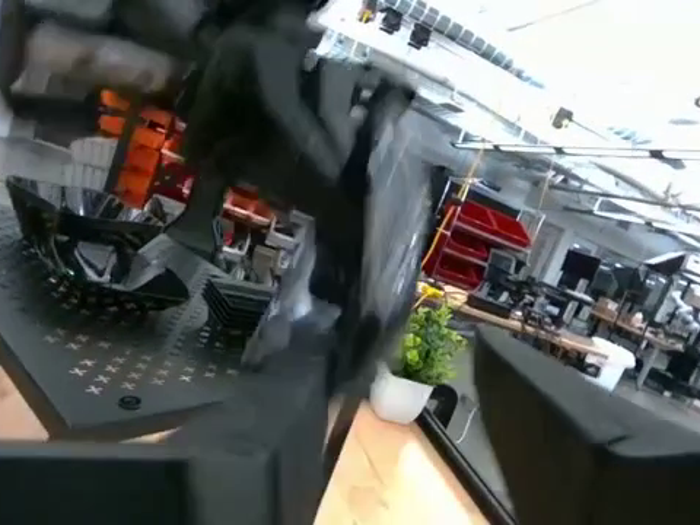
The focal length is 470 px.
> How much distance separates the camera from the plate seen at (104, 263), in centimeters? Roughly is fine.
Maybe 32 cm.
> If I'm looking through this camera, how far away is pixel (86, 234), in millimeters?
That's 339 mm.
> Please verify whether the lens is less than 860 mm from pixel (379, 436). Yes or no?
Yes.
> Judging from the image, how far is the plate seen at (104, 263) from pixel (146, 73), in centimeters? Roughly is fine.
I get 19 cm.
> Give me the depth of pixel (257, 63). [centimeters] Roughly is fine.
Around 17 cm.
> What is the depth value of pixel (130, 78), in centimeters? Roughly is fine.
The camera is 17 cm from pixel (130, 78).
